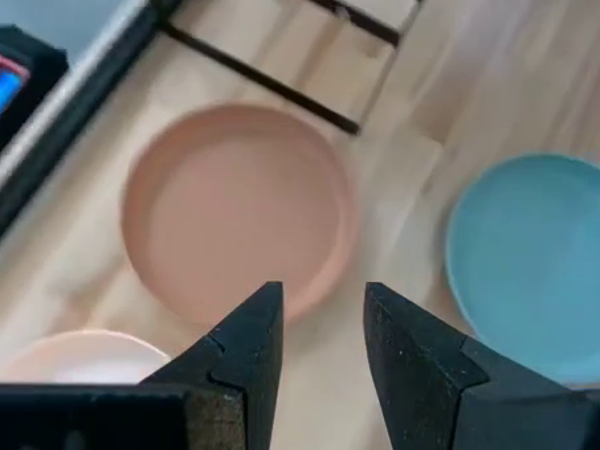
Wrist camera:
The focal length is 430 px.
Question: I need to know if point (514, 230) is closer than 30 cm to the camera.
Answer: no

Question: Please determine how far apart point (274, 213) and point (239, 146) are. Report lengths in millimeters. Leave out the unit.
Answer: 67

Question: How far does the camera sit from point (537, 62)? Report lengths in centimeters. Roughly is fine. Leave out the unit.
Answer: 41

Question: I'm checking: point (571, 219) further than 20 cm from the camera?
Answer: yes

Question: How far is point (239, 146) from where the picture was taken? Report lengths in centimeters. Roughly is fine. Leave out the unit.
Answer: 37

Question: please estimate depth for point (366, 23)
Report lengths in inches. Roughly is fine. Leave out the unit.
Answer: 10

